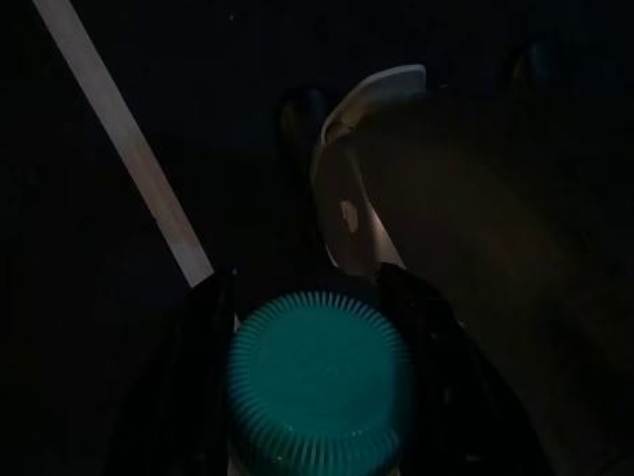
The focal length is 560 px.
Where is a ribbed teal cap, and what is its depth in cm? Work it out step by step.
Position in the image: (319, 363)
Opposite edges: (229, 402), (412, 393)
Span in pixels = sqrt((412 - 229)^2 + (402 - 393)^2) = 183 px
Physical span: about 2.7 cm
Distance = focal length * physical span / span in pixels = 560 * 2.7 / 183 = 8.3 cm
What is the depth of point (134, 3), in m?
0.519
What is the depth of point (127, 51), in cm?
52.8
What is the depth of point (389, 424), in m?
0.079
